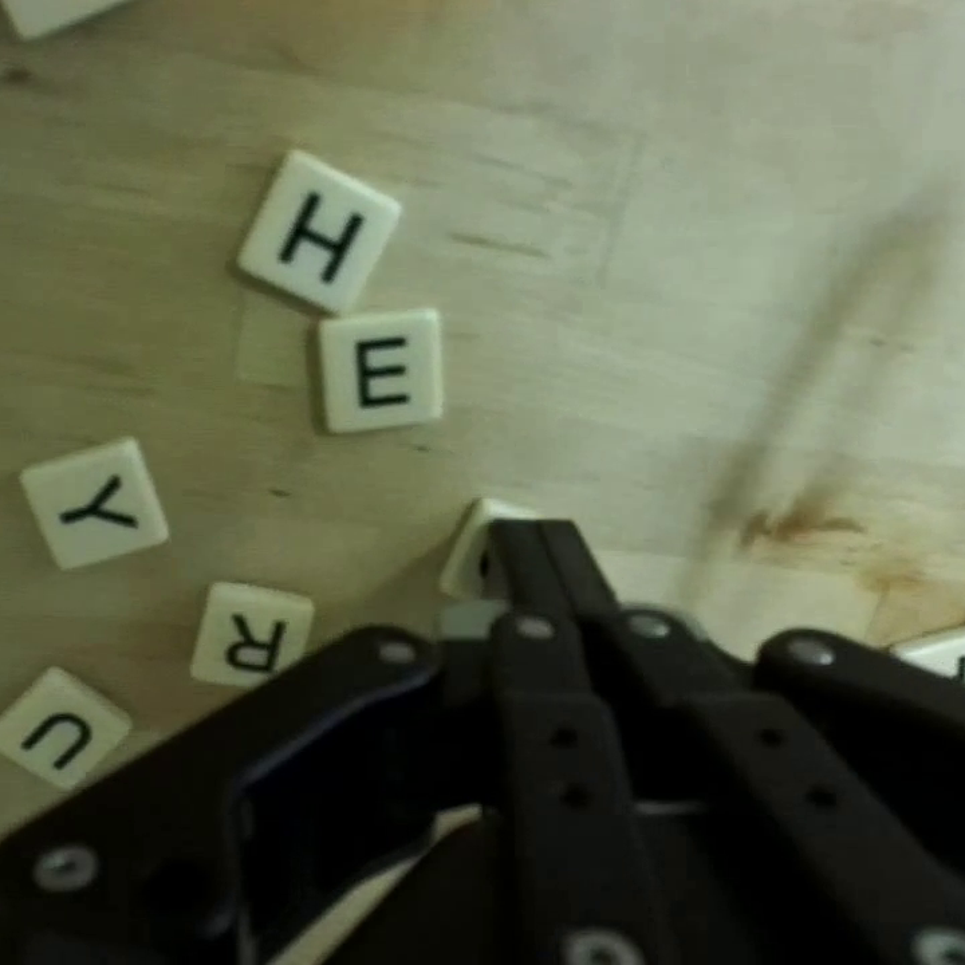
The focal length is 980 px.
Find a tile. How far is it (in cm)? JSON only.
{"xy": [327, 216], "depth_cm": 14.4}
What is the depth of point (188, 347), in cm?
15.5
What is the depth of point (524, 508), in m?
0.173
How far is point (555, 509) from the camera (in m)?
0.174
